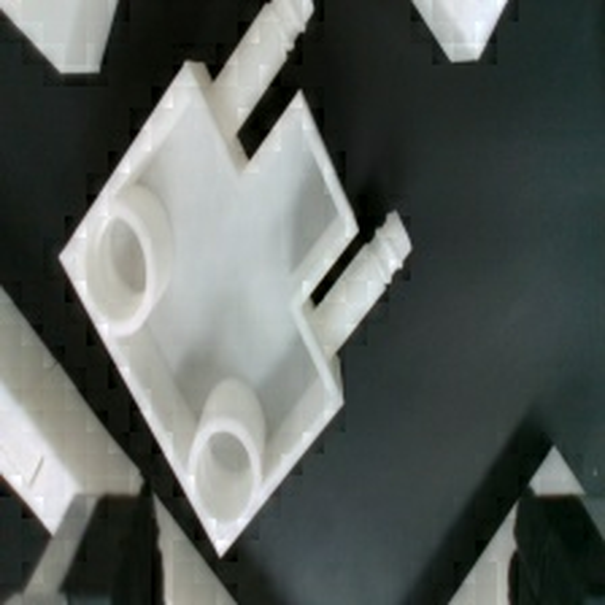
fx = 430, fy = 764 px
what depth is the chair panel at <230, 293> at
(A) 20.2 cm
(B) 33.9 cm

A

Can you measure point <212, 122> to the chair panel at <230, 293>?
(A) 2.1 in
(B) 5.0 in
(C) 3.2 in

A

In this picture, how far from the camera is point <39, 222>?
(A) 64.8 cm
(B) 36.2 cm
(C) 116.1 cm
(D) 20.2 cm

D

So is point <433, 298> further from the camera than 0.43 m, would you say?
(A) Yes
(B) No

B

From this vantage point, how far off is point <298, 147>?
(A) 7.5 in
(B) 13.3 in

A

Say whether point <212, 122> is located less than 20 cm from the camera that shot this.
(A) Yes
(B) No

A

